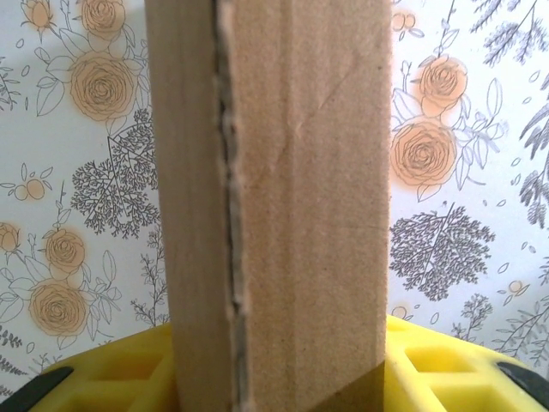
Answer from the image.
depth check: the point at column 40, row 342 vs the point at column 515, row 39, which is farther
the point at column 40, row 342
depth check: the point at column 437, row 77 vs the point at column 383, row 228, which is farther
the point at column 437, row 77
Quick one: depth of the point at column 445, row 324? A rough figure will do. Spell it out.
eight inches
